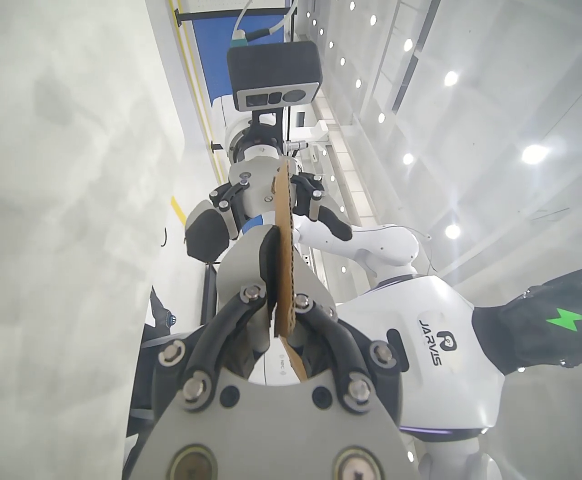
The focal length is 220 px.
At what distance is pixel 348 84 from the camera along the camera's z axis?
5.342 m

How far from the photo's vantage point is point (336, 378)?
61mm

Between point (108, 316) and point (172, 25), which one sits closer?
point (108, 316)

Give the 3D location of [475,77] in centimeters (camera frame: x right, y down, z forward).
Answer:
(292.7, -247.4, 291.9)

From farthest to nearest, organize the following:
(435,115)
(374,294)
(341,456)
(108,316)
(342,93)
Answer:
1. (342,93)
2. (435,115)
3. (374,294)
4. (108,316)
5. (341,456)

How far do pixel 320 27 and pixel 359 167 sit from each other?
12.343 ft

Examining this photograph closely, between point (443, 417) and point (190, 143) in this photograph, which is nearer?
point (443, 417)

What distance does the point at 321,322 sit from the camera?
81 millimetres

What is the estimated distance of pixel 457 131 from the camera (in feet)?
11.101

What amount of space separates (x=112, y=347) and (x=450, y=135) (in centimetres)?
491.8

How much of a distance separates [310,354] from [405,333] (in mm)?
370

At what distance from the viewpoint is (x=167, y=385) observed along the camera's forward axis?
6.2 centimetres

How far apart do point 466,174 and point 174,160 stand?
454.1 cm

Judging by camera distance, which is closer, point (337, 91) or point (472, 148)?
point (472, 148)

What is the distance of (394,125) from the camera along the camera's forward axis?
4.535 meters

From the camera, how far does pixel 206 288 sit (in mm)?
2467

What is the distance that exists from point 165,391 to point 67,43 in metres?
0.314

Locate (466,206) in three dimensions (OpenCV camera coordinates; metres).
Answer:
(3.167, -0.633, 3.505)

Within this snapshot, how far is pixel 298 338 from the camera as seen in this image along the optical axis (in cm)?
9.0

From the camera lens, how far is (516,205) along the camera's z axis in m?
2.812

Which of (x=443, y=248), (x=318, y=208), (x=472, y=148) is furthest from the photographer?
(x=443, y=248)

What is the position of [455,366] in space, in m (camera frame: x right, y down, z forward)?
(0.282, 0.194, 0.327)

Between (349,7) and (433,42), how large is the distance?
268.0 cm
